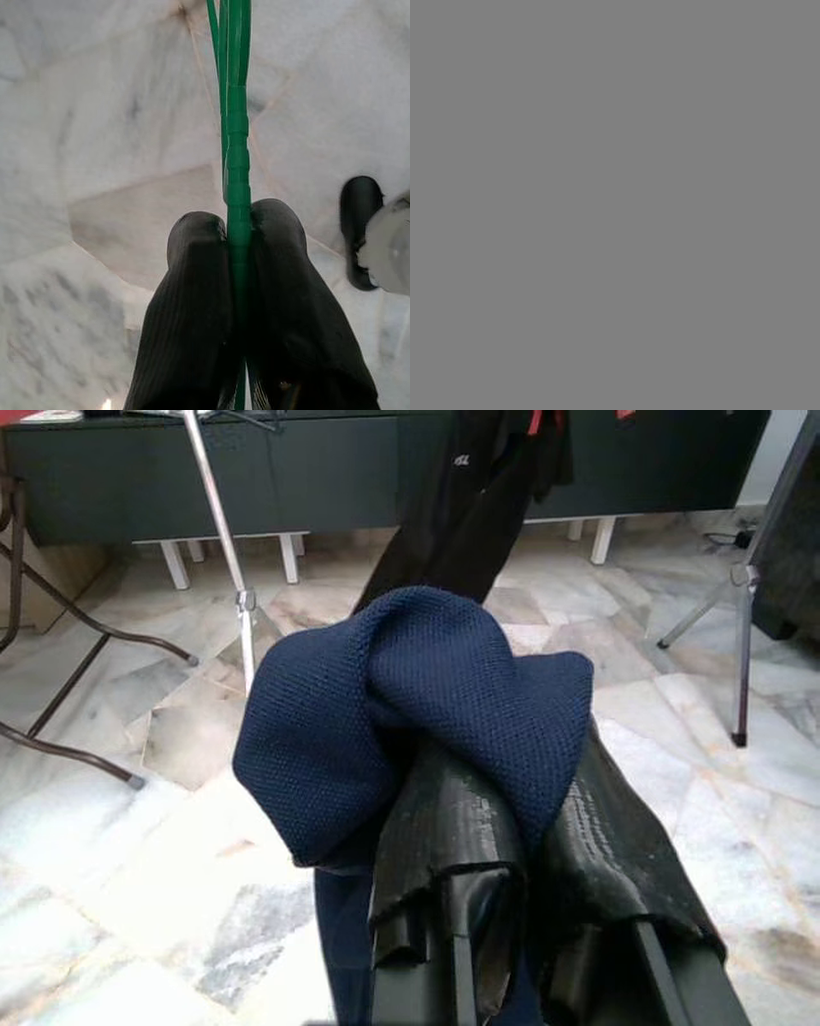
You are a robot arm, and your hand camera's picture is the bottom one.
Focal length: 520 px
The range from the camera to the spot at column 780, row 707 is 50in.
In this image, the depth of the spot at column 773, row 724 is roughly 48in.
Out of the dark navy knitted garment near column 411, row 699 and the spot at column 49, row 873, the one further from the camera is the spot at column 49, row 873.
